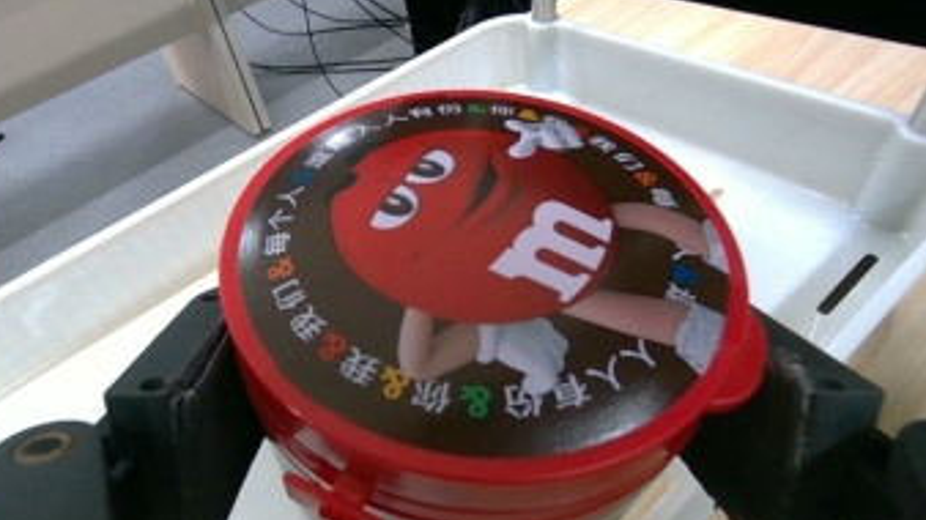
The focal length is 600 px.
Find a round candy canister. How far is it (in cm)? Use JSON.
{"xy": [475, 275], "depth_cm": 7.3}
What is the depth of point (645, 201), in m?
0.082
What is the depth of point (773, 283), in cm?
20.7
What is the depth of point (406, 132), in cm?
9.0
